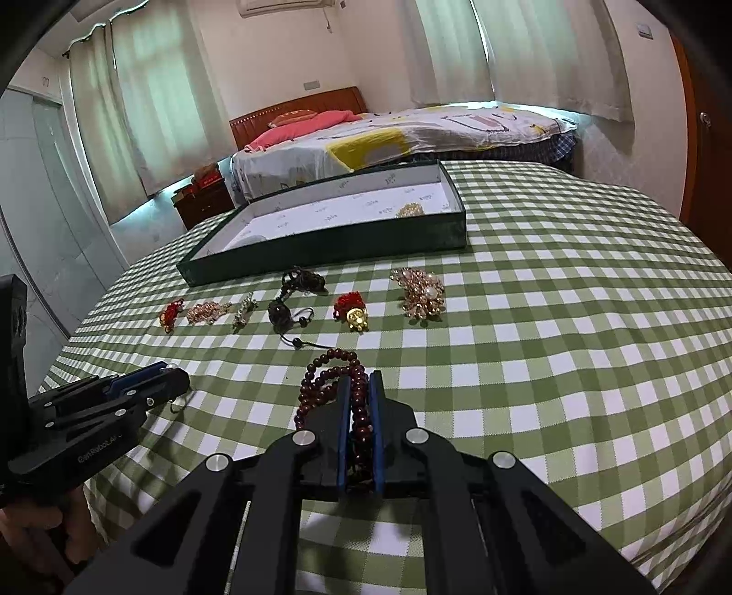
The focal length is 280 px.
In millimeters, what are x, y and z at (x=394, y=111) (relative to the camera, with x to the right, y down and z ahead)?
(335, -1888, 2100)

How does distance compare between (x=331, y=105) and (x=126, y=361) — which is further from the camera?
(x=331, y=105)

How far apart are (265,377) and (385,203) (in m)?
0.27

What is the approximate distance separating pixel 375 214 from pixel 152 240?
8.688 feet

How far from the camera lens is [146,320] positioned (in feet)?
0.95

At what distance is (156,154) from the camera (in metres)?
1.62

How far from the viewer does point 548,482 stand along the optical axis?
82 mm

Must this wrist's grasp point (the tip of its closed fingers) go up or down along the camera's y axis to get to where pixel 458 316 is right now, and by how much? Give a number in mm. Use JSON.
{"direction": "up", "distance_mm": 35}

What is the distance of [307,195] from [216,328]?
0.937 feet

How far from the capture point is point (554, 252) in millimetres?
197

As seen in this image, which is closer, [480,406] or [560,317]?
[480,406]

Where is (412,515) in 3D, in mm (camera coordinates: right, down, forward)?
(22, 81, 90)

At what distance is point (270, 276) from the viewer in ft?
0.90

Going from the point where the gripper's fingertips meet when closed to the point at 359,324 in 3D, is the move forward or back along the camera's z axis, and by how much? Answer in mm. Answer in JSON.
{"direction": "forward", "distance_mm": 55}

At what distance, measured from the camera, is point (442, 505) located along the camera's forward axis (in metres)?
0.05

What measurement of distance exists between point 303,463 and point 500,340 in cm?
13.0

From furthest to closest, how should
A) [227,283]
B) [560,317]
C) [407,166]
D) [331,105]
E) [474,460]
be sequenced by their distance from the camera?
[331,105] > [407,166] > [227,283] > [560,317] > [474,460]

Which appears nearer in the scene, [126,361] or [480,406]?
[480,406]

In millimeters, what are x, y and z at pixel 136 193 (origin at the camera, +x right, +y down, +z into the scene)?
(-1886, -1026, 1651)

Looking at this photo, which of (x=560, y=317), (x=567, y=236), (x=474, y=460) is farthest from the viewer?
(x=567, y=236)

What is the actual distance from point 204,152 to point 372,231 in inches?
98.97

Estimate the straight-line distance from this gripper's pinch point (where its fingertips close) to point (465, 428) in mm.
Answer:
53

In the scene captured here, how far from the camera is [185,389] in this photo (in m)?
0.16

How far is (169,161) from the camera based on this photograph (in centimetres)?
172.6

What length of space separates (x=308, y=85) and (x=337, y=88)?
31.3 centimetres

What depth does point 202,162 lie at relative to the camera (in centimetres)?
191.1

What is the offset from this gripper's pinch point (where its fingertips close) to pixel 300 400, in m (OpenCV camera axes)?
(-0.032, 0.009, 0.013)
